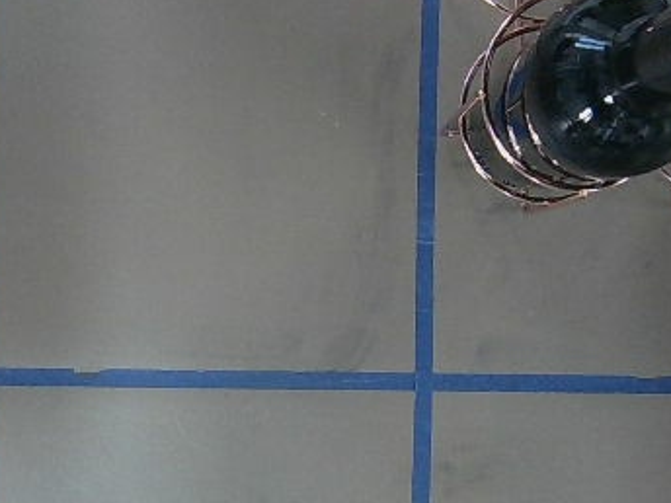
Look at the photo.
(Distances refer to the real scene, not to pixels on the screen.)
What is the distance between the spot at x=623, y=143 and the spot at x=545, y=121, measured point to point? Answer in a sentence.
I'd say 0.031 meters.

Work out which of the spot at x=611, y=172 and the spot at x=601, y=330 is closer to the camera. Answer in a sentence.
The spot at x=611, y=172 is closer.

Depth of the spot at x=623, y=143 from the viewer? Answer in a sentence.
Its depth is about 0.331 meters.

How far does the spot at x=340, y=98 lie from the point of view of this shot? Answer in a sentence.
The depth is 0.499 meters.

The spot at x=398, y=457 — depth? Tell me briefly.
Somewhere near 0.492 meters.

